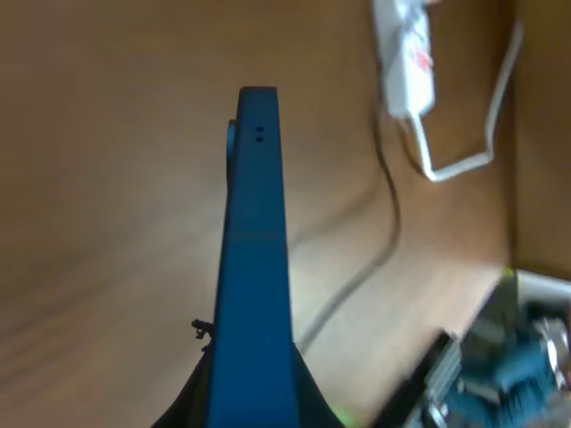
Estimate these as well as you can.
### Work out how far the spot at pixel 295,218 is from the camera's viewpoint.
Around 12.9 in.

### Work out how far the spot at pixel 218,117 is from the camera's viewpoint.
Around 10.3 in.

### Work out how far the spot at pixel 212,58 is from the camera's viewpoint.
Around 10.0 in.

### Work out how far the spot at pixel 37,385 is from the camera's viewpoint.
Around 7.8 in.

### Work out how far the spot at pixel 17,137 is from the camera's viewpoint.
Around 7.1 in.

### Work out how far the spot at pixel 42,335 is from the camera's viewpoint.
Around 7.7 in.

